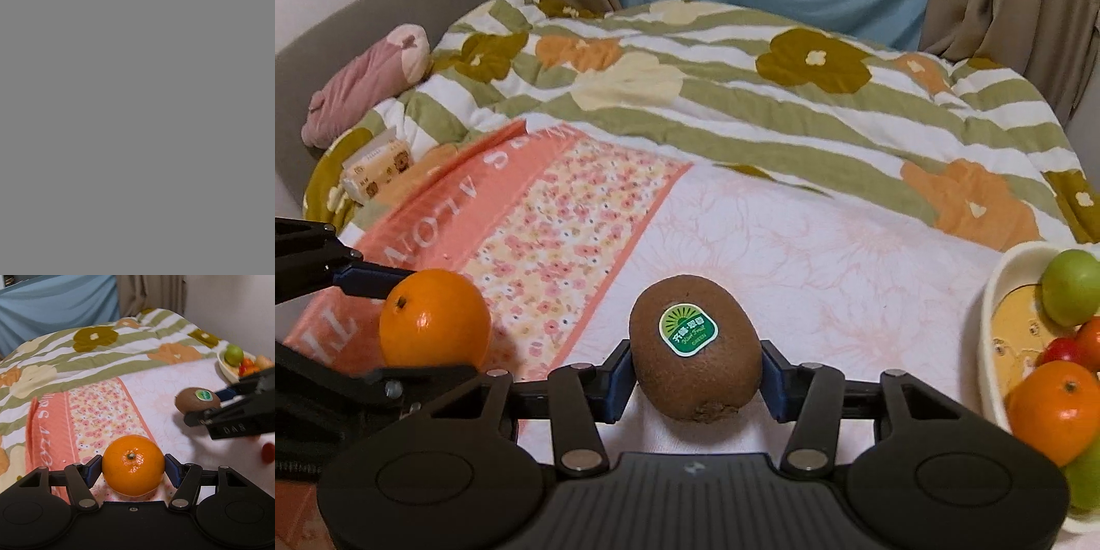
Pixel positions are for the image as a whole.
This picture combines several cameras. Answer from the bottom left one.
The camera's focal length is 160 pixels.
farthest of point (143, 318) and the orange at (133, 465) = point (143, 318)
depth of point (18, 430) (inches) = 18.7
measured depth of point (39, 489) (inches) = 2.4
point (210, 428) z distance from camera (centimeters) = 14.0
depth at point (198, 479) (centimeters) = 8.2
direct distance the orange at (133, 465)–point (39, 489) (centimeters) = 7.7
